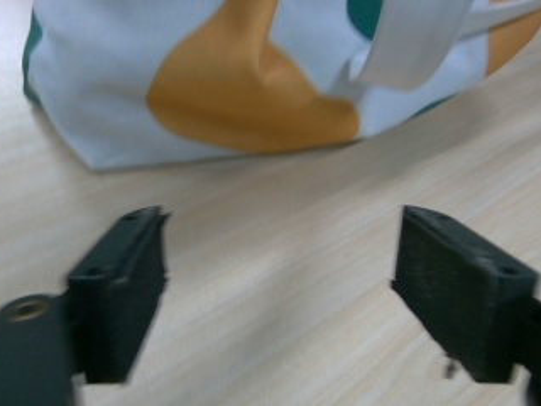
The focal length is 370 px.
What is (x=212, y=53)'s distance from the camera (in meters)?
0.146

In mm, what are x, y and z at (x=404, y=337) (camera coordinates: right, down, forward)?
(61, 61, 169)

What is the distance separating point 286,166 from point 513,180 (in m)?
0.159

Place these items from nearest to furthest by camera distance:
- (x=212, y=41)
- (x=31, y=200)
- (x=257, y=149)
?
(x=212, y=41)
(x=31, y=200)
(x=257, y=149)

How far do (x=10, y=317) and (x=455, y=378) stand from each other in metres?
0.172

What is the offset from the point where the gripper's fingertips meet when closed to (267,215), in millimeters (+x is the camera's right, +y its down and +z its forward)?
(-5, -1, 80)

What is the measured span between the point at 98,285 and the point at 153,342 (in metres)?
0.091

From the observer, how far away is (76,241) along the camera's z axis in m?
0.163

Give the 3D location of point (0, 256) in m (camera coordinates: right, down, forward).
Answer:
(-0.116, 0.023, 0.151)

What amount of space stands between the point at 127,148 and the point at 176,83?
48 millimetres

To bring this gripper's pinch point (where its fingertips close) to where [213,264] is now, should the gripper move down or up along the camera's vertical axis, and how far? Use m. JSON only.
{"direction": "down", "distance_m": 0.021}

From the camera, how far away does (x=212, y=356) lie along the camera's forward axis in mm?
146

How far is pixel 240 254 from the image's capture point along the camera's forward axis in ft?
0.580

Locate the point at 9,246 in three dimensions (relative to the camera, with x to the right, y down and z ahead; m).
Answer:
(-0.115, 0.019, 0.154)

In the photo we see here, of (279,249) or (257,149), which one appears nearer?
(279,249)

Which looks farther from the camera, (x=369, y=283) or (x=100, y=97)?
(x=369, y=283)

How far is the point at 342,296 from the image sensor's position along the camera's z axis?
0.574 feet

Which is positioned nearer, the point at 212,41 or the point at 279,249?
the point at 212,41

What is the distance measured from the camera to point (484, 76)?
0.223 metres

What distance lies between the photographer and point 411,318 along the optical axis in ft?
0.576

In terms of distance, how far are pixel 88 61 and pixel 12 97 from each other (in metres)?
0.090

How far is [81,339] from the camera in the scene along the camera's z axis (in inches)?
2.61

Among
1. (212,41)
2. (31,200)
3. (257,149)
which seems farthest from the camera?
(257,149)

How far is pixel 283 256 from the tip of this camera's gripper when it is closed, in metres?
0.070

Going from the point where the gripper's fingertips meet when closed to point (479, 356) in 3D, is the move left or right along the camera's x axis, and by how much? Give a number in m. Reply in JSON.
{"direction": "right", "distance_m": 0.036}

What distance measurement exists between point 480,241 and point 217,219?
12.8 centimetres

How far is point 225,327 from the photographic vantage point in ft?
0.507
